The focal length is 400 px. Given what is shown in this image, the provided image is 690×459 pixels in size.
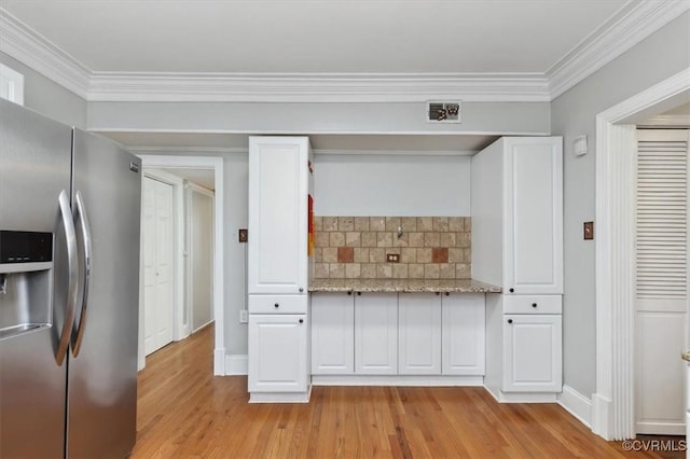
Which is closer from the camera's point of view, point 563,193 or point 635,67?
point 635,67

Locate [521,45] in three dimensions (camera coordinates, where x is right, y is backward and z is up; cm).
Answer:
(116, -262, 121)

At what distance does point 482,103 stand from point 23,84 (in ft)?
10.6

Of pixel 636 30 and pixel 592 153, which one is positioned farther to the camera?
pixel 592 153

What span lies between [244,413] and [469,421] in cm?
159

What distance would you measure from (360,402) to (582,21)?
9.64ft

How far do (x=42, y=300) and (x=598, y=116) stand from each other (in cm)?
319

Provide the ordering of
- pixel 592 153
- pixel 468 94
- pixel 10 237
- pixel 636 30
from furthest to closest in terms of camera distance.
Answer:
pixel 468 94
pixel 592 153
pixel 636 30
pixel 10 237

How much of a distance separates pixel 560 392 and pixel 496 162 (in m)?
1.84

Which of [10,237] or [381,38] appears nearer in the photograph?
[10,237]

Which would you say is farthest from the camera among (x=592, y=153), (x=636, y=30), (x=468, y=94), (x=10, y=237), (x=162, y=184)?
(x=162, y=184)

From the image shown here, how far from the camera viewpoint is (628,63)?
238 cm

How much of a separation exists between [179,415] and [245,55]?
8.45 ft

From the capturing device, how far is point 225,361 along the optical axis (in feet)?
12.0

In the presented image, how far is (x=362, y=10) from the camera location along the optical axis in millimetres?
2203

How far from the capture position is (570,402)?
9.53 ft

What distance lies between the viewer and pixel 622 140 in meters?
2.51

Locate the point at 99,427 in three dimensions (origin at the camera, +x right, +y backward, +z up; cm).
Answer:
(-117, -191, -95)

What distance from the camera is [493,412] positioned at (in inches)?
115

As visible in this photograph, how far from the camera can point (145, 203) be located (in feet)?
14.2

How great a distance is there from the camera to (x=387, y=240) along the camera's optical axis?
148 inches

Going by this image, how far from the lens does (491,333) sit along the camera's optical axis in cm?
329

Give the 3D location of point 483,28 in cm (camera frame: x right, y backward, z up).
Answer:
(83, -240, 121)
